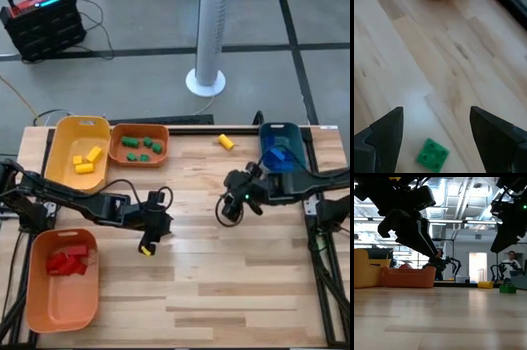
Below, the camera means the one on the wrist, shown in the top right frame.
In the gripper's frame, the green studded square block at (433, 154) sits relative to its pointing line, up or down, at ninety-one millimetres down.
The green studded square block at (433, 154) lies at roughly one hundred ninety-two millimetres from the camera.
